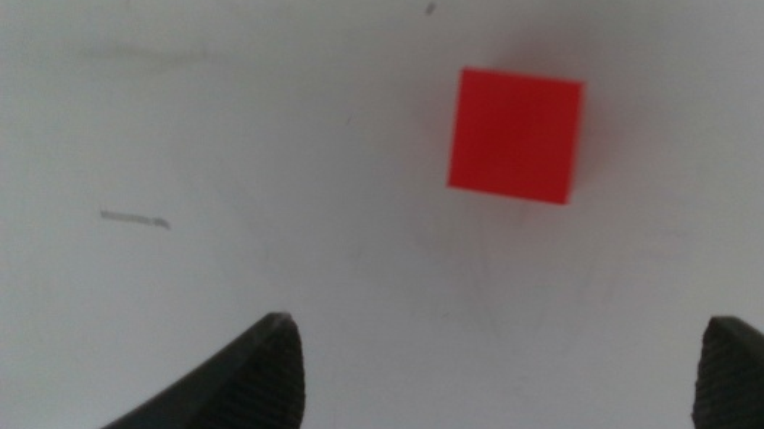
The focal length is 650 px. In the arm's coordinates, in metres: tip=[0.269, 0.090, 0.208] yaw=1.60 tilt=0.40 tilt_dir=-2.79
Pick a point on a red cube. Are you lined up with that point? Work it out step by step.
Red cube: pixel (518, 132)
Where the gripper would land: (530, 269)
Gap right in the image ≈ -0.002 m
Gap up in the image ≈ 0.058 m
Image right, in the arm's axes = (cos(yaw), sin(yaw)) = (cos(1.60), sin(1.60)) = (-0.029, 1.000)
Image up, in the arm's axes = (-sin(yaw), cos(yaw)) = (-1.000, -0.029)
Move = gap right · image right + gap up · image up = -0.002 · (-0.029, 1.000) + 0.058 · (-1.000, -0.029) = (-0.058, -0.004) m
Target = tip + move = (0.269, 0.090) + (-0.058, -0.004) = (0.211, 0.086) m
Length of the move = √((-0.058)² + (-0.004)²) = 0.058 m
Lined up (within 0.02 m)? 0.058 ≥ 0.02, so no
